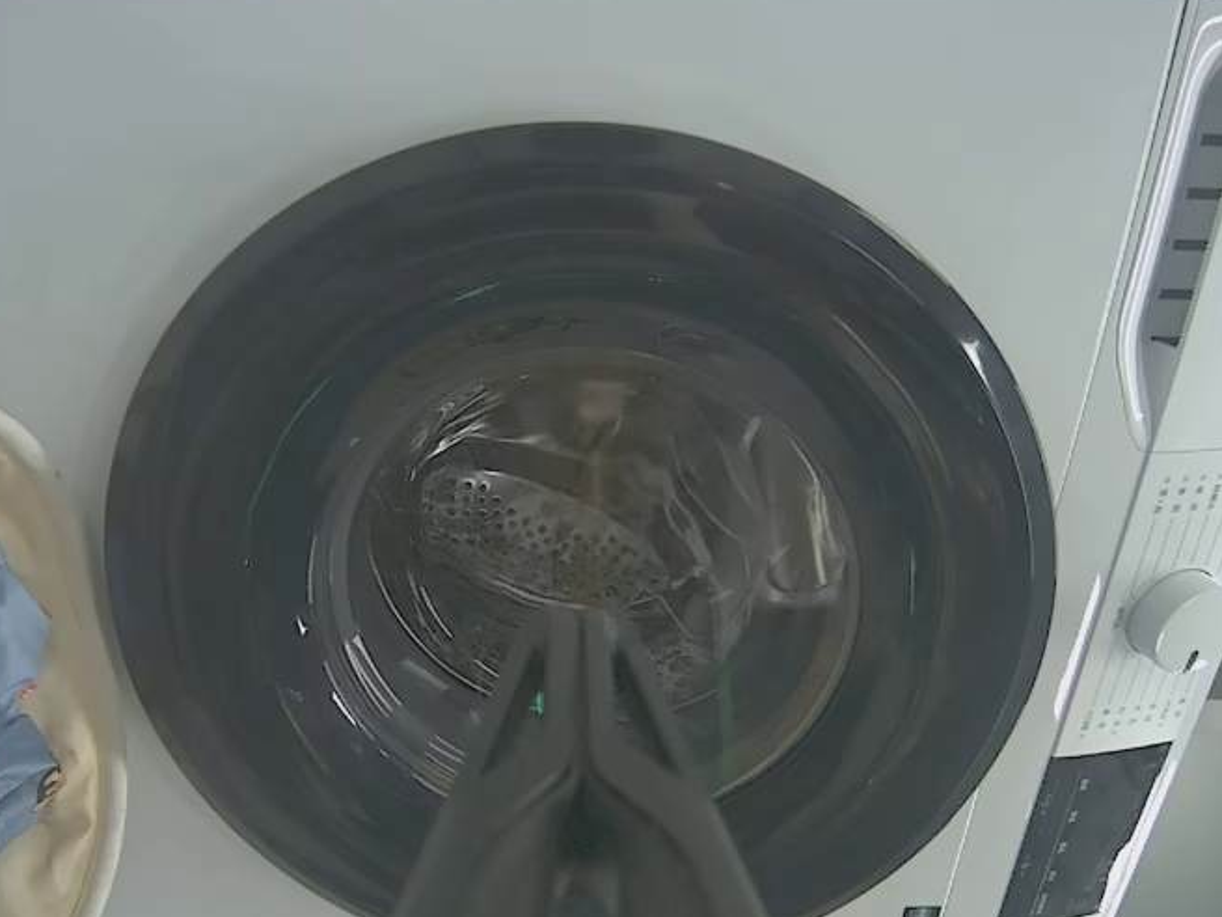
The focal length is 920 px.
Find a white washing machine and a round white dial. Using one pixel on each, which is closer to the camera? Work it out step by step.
White washing machine: at (757, 310), depth: about 43.5 cm
Round white dial: at (1187, 614), depth: about 48.9 cm
Comparison: 43.5 < 48.9
Closer to the camera: white washing machine
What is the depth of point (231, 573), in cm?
49.2
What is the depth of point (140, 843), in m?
0.636
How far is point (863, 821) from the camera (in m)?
0.551
